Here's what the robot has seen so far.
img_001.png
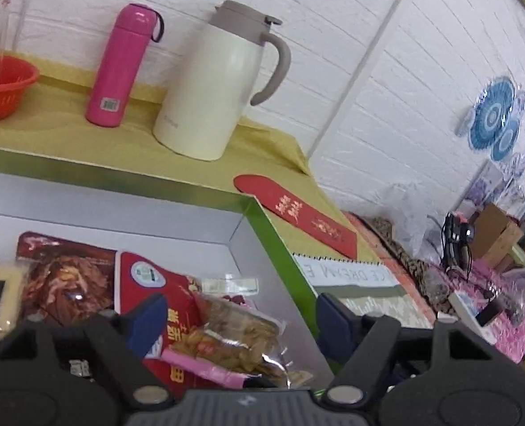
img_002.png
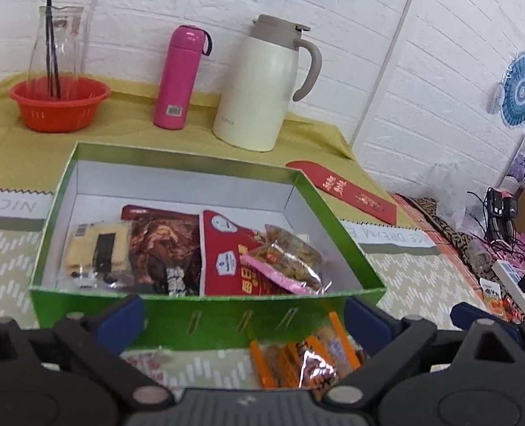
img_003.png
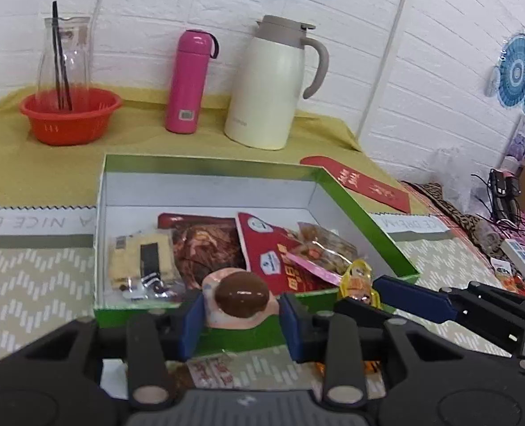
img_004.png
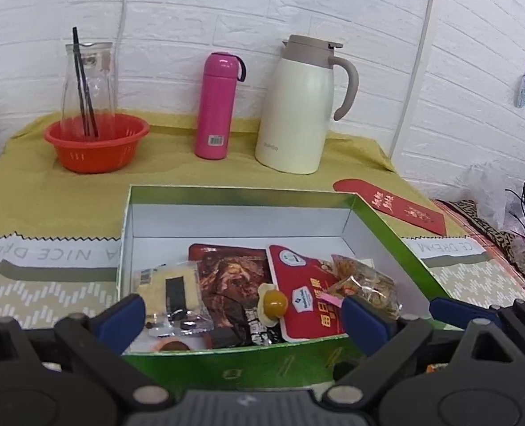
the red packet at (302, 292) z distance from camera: 29.2 cm.
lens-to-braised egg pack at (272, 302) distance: 25.9 cm.
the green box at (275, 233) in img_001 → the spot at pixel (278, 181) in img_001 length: 31.2 cm.
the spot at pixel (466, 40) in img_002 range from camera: 73.2 cm.
